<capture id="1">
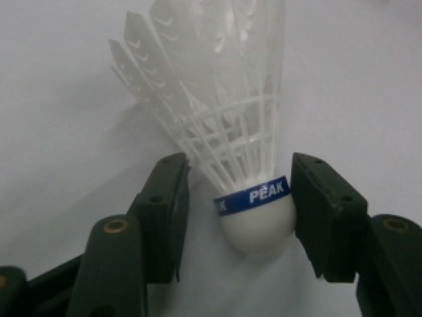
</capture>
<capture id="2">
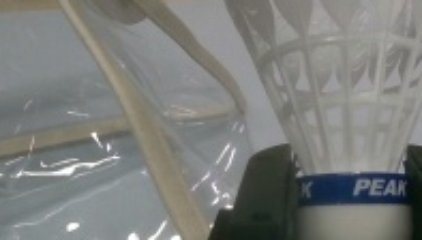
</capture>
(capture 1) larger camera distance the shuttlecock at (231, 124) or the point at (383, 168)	the point at (383, 168)
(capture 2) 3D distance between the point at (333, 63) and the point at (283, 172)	0.9 inches
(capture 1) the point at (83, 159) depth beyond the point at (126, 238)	1.9 inches
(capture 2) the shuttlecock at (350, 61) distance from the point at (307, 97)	0.4 inches
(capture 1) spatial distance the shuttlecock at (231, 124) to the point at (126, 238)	1.7 inches
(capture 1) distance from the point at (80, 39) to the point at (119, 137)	2.2 inches
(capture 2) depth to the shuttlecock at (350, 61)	3.3 inches
